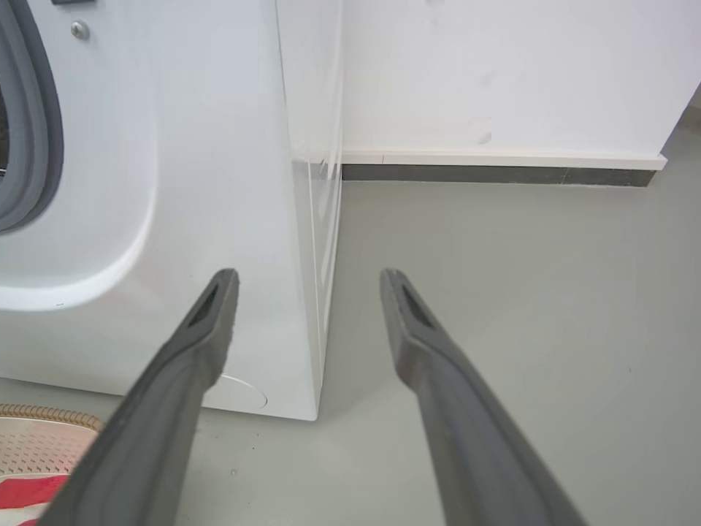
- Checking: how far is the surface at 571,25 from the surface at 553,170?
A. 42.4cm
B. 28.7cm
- B
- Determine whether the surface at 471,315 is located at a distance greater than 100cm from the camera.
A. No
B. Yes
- A
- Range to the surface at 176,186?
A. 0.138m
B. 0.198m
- B
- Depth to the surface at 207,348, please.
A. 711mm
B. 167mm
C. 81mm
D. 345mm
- C
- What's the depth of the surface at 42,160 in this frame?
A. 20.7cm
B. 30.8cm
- A
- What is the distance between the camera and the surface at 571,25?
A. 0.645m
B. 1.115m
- A
